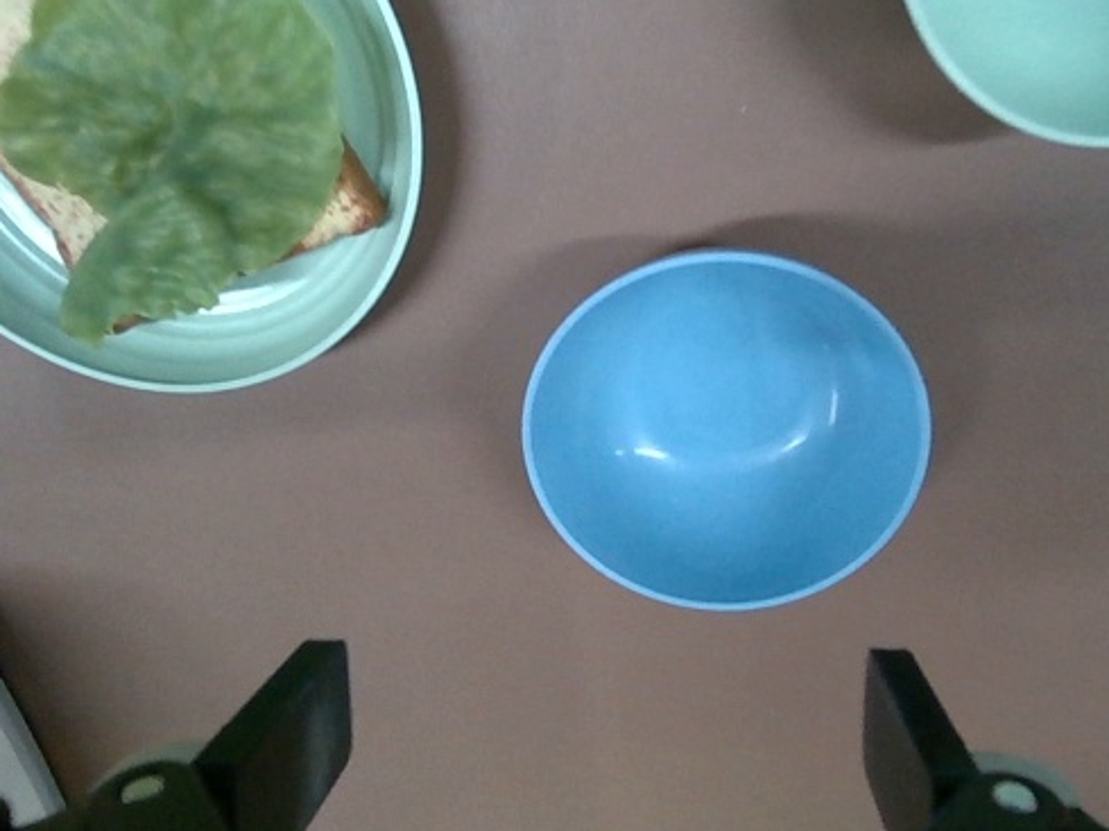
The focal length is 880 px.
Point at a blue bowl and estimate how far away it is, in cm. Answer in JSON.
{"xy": [729, 433], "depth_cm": 34.4}
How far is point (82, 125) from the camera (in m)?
0.283
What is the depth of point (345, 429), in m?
0.360
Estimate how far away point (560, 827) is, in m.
0.445
